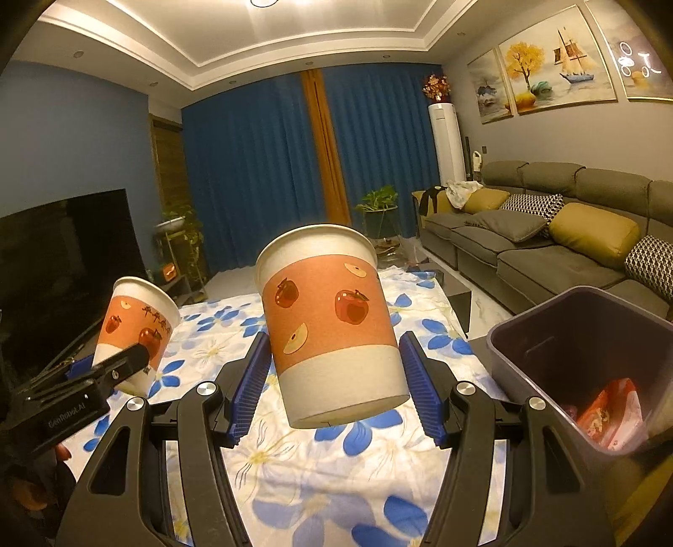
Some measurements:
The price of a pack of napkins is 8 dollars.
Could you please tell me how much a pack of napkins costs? A pack of napkins costs 8 dollars.
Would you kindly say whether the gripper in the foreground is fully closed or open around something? Open, around a paper cup
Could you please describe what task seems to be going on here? Picking up paper cups
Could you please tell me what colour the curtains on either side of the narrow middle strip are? Blue
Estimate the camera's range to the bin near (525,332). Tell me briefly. The depth is 27 cm.
